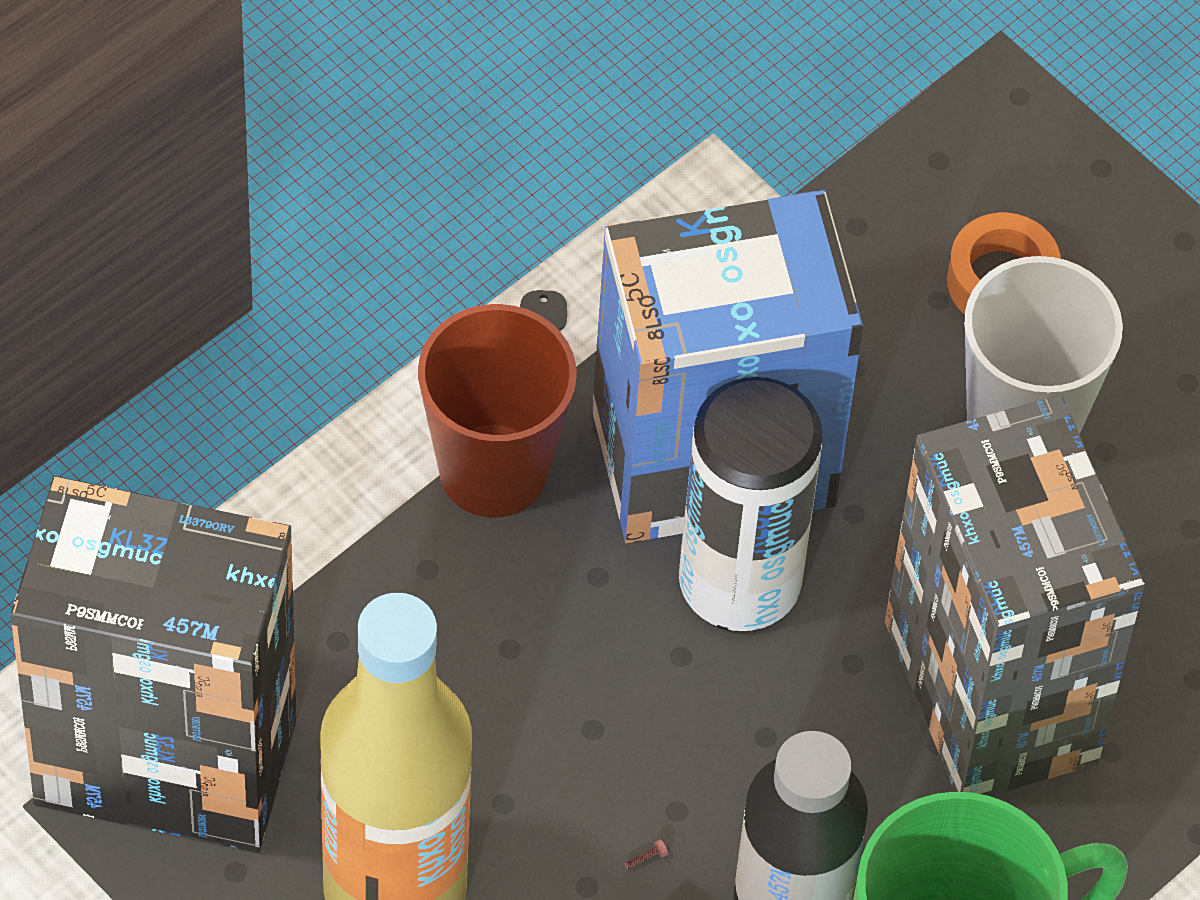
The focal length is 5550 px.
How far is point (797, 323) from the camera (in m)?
2.275
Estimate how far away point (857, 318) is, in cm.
227.7
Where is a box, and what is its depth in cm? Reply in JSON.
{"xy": [1012, 597], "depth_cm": 220.5}
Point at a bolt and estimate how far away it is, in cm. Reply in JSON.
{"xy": [648, 854], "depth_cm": 232.0}
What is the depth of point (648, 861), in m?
2.324
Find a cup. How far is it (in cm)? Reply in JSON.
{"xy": [495, 404], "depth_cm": 240.8}
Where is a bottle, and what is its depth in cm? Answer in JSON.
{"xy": [396, 767], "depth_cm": 216.7}
